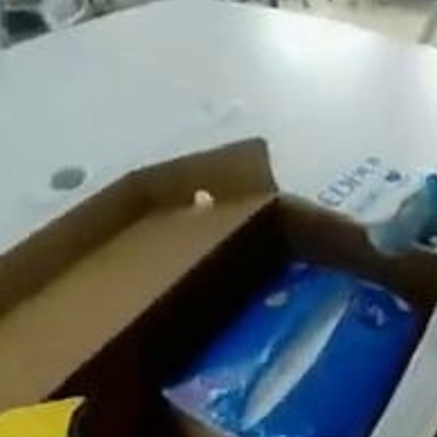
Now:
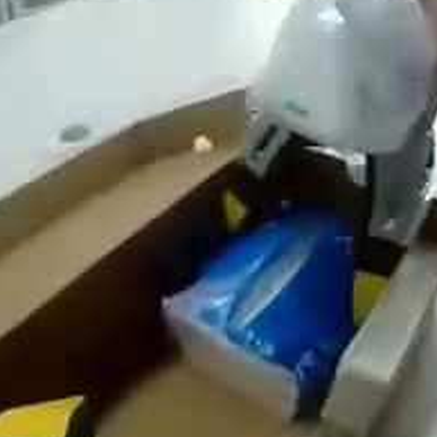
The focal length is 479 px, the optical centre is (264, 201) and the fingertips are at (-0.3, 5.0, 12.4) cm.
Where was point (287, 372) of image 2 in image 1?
out of view
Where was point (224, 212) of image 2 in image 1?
[231, 287]
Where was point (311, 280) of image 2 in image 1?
[330, 367]
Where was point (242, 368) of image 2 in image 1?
out of view
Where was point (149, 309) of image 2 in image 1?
[149, 401]
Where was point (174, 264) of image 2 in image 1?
[176, 349]
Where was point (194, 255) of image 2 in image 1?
[199, 338]
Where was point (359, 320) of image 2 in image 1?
[382, 405]
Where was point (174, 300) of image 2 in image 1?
[176, 392]
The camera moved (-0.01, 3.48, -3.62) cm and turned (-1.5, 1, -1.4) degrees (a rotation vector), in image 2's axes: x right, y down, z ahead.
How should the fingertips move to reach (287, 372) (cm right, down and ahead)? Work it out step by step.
Same point in image 1: out of view, so can't triangulate
Depth by eye ≈ 23.5 cm
Right of the camera ≈ 1.2 cm
Down from the camera ≈ 8.8 cm
From the fingertips = (right, down, depth) - fingertips = (1.2, 8.8, 23.5) - (-0.3, 5.0, 12.4) = (1.5, 3.8, 11.1) cm
Between the fingers? no
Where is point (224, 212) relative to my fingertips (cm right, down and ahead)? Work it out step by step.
Same point in image 1: (231, 287)
Lens distortion: small
Corrected for the turn = (231, 287) rotated by (1.5, -1, 1.4) degrees = (221, 273)
Parallax in y = 273 - 212 = 61 px
Pixels from centre = 273 - 201 = 72 px
Depth = (focal length * move down - pixels from centre * move ahead) / parallax = (479 * 3.48 - 72 * (-3.62)) / 61 = (1666.92 - (-260.64)) / 61 = 1927.56 / 61 = 31.6 cm
Right of the camera = (x - centre x) * depth / focal length = (224 - 264) * 31.6 / 479 = -2.6 cm
Down from the camera = (y - centre y) * depth / focal length = (212 - 201) * 31.6 / 479 = 0.7 cm
From the fingertips = (right, down, depth) - fingertips = (-2.6, 0.7, 31.6) - (-0.3, 5.0, 12.4) = (-2.3, -4.3, 19.2) cm
Between the fingers? no
